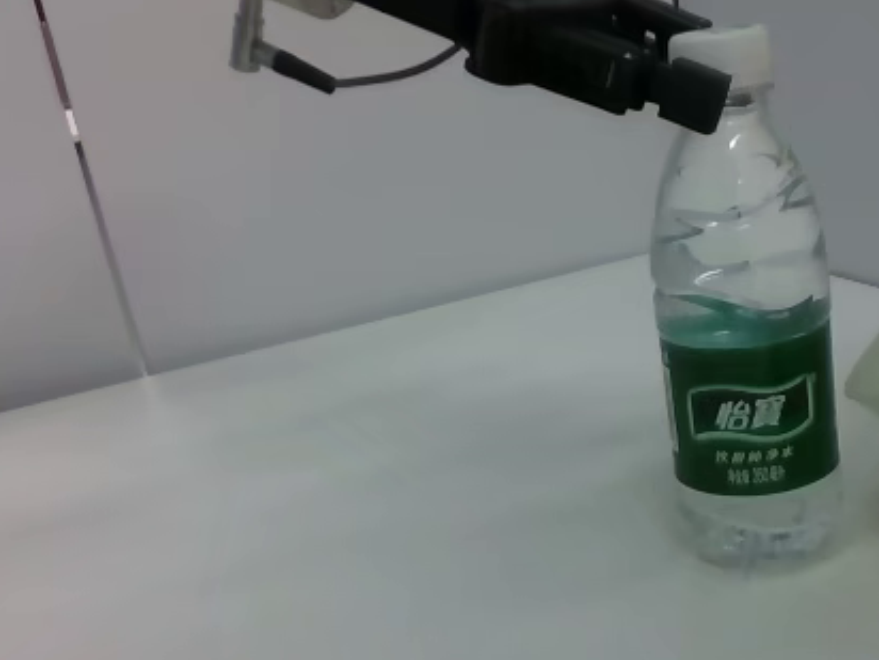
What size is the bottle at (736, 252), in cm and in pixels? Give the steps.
True size ≈ 17.4 cm
Opposite edges: (716, 31), (766, 558)
Size in pixels = √((766 - 716)² + (558 - 31)²) = 529 px
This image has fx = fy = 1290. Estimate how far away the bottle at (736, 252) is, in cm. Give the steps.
Depth = focal length · true size / size in pixels = 1290 · 17.4 / 529 = 42.4 cm
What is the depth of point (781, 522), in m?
0.440
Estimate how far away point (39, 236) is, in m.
0.784
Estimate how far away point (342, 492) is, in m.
0.589
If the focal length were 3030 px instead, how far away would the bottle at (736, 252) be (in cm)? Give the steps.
Depth = focal length · true size / size in pixels = 3030 · 17.4 / 529 = 99.7 cm
